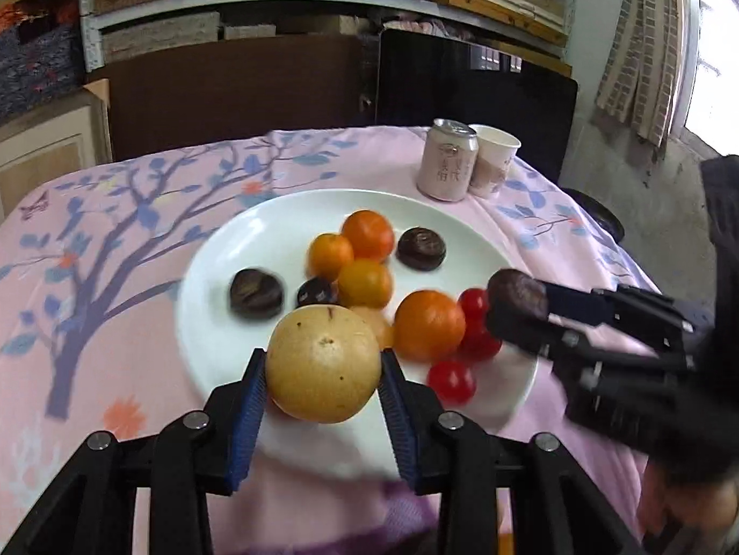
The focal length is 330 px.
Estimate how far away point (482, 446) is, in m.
0.063
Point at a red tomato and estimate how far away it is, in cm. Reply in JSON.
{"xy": [450, 379], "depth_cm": 17.3}
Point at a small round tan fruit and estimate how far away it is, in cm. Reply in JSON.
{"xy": [322, 370], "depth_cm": 10.5}
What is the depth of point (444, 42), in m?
0.812
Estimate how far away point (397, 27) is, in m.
0.873
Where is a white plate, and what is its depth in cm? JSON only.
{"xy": [272, 236], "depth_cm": 28.0}
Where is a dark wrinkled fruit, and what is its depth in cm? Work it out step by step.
Position in the image: (256, 294)
Edge pixels: (229, 294), (283, 294)
Apparent size = 283 − 229 = 54 px
Real size ≈ 3.8 cm
Distance = focal length × real size / apparent size = 330 × 3.8 / 54 = 23.2 cm
